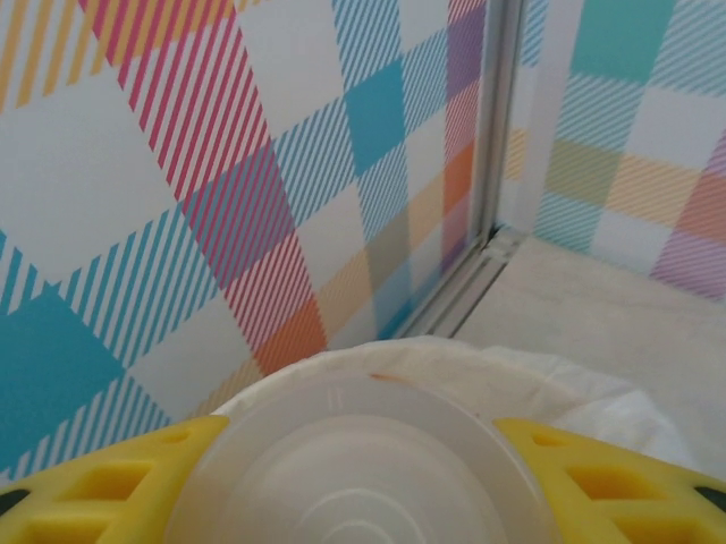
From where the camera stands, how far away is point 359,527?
6.4cm

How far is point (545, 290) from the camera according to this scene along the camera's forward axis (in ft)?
2.067

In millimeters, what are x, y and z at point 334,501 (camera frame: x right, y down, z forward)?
(-3, 34, 66)

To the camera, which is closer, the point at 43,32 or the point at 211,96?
the point at 43,32

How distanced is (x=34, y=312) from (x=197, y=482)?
9.23 inches

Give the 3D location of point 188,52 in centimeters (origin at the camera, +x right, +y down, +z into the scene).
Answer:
(-9.7, -12.8, 25.7)

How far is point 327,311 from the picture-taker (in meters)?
0.491

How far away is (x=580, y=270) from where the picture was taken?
64.8 cm

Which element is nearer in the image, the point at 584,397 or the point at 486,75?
the point at 584,397

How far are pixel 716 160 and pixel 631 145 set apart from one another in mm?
88

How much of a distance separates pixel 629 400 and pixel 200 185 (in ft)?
0.897

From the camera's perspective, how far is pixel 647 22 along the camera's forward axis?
1.517 feet

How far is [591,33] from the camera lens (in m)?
0.499

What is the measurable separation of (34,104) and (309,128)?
0.634 ft

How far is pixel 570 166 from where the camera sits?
0.612m

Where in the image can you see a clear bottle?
(352, 465)

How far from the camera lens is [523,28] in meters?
0.537

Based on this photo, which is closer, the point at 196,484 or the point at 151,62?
the point at 196,484
